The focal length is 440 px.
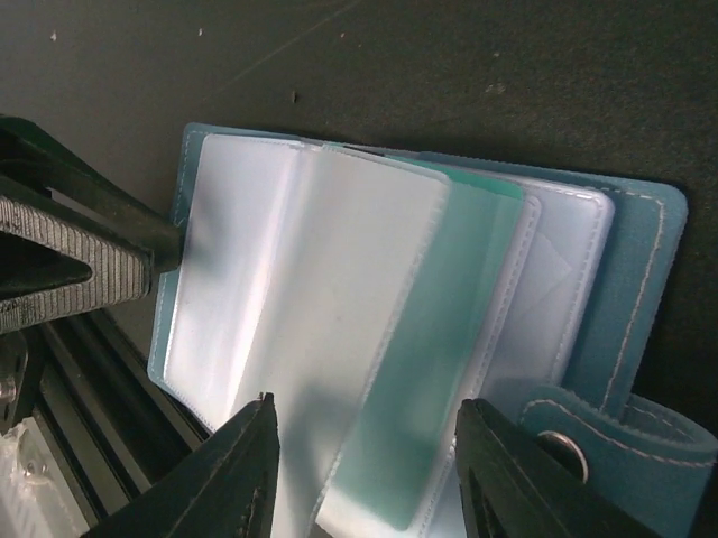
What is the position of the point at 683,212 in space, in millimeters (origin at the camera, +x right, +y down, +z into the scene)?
(62, -11, 82)

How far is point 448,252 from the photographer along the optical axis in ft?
0.309

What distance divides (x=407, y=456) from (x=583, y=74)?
0.095 meters

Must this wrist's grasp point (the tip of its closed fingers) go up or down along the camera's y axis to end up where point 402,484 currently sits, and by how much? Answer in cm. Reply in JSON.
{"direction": "down", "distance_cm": 1.8}

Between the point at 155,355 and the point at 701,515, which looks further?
the point at 155,355

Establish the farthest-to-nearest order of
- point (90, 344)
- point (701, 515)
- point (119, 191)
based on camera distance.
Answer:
point (90, 344) → point (119, 191) → point (701, 515)

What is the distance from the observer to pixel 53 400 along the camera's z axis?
0.249 m

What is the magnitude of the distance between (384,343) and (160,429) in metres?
0.135

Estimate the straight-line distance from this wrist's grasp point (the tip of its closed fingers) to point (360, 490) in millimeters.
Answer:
24

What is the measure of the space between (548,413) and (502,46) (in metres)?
0.084

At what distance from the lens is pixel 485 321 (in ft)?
0.312

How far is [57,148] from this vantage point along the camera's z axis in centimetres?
15.4

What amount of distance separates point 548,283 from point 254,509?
0.072 metres

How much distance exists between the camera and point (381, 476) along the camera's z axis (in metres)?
0.106

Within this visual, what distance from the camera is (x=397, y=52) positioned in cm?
12.2

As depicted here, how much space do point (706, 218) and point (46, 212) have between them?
6.12 inches

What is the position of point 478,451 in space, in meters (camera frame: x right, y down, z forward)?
(0.022, 0.033, 0.079)

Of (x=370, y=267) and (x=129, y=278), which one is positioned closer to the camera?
(x=370, y=267)

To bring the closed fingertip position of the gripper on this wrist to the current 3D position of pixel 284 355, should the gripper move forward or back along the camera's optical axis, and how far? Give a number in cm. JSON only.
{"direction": "forward", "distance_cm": 2.3}

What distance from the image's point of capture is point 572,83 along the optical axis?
9.5 cm

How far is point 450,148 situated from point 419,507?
0.088 metres

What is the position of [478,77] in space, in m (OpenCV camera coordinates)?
(0.031, -0.048, 0.108)

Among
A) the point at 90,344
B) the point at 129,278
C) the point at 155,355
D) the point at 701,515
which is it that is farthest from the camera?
the point at 90,344

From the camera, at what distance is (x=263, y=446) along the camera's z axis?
3.40 inches

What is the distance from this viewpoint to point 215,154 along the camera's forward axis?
0.148 metres

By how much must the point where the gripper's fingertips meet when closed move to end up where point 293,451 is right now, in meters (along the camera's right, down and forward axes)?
(-0.018, 0.012, 0.014)
